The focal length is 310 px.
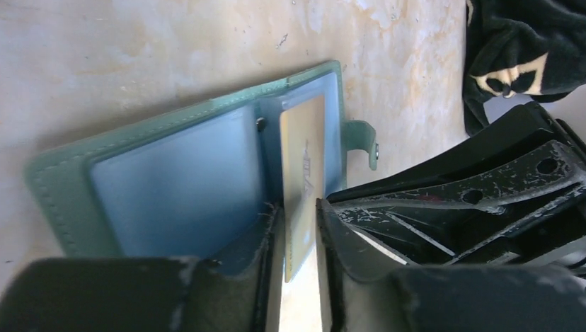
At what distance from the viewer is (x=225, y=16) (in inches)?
4.87

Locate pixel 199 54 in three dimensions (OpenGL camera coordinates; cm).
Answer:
(-3.6, 4.3, -11.8)

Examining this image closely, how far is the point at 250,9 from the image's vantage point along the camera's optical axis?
133 mm

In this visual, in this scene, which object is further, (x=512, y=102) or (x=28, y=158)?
(x=512, y=102)

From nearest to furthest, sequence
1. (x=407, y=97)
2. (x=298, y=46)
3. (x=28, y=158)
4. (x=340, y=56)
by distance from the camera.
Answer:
1. (x=28, y=158)
2. (x=298, y=46)
3. (x=340, y=56)
4. (x=407, y=97)

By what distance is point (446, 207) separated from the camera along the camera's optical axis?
0.507 feet

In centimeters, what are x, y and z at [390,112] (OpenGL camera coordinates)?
(8.6, 4.7, -26.8)

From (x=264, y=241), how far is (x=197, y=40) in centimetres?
7.9

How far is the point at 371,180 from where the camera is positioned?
10.09 inches

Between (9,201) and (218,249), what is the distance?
67 millimetres

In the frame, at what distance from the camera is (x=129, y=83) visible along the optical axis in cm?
10.0

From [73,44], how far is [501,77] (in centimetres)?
52.2

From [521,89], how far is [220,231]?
519 mm

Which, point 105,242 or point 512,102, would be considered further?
point 512,102

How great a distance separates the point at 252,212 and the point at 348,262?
0.07 metres

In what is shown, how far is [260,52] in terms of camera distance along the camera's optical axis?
0.14 meters

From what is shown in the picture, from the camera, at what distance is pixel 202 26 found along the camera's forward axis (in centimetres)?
11.7

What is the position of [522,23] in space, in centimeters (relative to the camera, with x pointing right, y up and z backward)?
(30.6, 19.1, -39.5)

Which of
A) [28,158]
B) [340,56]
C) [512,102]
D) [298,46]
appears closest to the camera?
[28,158]

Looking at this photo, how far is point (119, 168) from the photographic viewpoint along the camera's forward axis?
0.09 metres

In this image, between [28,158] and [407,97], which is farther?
[407,97]

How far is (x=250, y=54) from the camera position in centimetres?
13.7

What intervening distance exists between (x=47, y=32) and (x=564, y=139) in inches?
8.02
